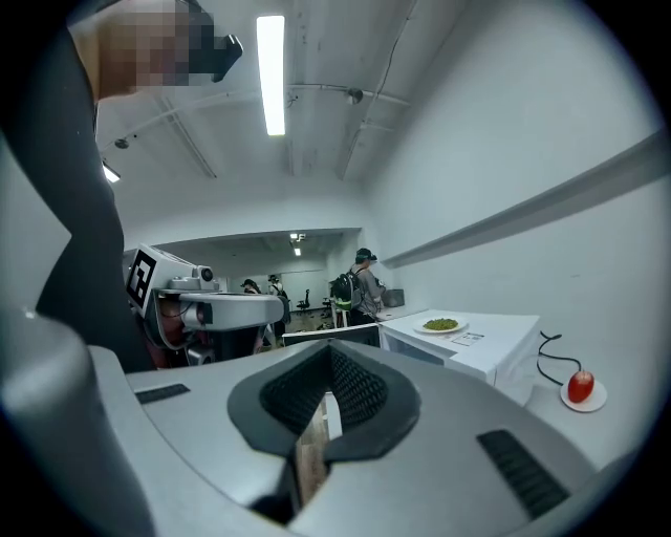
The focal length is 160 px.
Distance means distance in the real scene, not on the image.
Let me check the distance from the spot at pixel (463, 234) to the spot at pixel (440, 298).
~0.73 m
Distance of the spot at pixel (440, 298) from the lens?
~1.53 m
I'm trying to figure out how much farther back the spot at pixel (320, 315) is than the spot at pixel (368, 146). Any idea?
~2.80 m
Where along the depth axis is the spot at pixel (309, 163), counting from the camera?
~2.55 m
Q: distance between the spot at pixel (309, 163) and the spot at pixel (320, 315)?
~4.12 m
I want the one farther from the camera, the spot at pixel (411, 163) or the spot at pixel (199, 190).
The spot at pixel (199, 190)
